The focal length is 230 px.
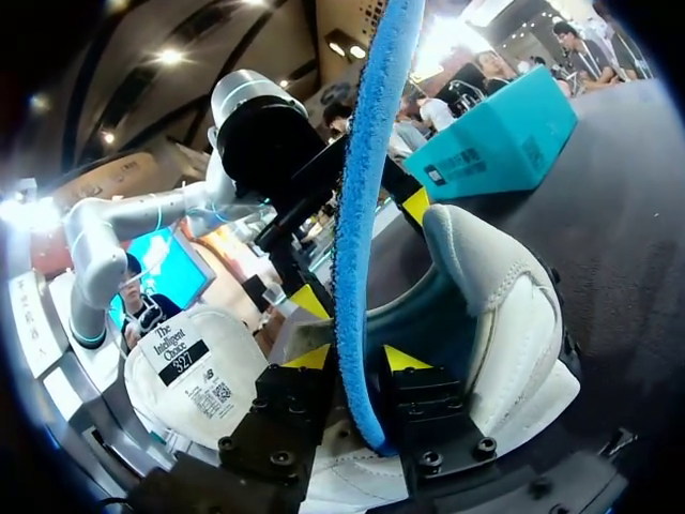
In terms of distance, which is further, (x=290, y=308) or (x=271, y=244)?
(x=290, y=308)

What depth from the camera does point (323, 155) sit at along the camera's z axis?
16.2 cm

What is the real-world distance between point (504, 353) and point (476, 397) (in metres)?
0.02

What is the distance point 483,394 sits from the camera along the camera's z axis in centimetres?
6.2

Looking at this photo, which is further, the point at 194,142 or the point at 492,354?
the point at 194,142

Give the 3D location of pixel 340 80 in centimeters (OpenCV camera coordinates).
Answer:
(-48.8, -523.4, 489.0)

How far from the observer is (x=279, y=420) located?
0.06m

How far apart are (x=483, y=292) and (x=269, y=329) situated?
1.84 m

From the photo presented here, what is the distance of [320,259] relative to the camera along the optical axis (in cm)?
133.4

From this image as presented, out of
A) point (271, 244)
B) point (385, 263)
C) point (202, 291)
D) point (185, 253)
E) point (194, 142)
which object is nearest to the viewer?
point (271, 244)

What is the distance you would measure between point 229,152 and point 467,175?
390mm

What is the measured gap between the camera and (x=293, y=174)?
0.547ft

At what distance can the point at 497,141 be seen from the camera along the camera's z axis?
0.24m

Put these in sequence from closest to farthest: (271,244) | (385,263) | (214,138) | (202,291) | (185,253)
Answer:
(271,244) → (214,138) → (385,263) → (185,253) → (202,291)

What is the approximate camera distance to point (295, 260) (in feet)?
0.56

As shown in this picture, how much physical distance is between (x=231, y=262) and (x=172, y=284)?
363.7cm

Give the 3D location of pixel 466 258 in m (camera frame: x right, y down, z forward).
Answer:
(0.040, -0.002, 0.077)

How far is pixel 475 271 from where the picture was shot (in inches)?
2.92

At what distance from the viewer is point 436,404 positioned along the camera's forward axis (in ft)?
0.21

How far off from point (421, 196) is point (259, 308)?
1.89 m

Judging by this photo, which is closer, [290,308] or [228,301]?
[290,308]

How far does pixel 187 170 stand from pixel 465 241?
245.38 inches

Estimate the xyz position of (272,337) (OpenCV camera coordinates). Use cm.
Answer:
(-69.8, 60.8, 167.7)
